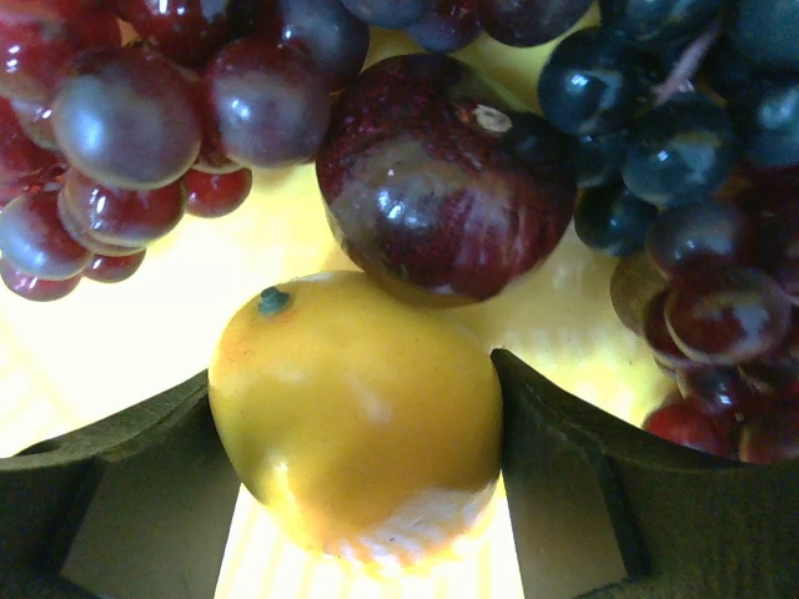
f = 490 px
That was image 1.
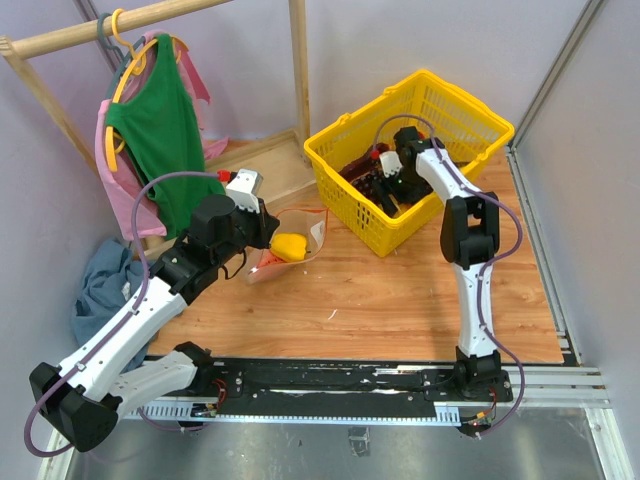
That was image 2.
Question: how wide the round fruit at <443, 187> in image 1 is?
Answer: 0.048 m

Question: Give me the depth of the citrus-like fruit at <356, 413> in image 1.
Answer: 0.094 m

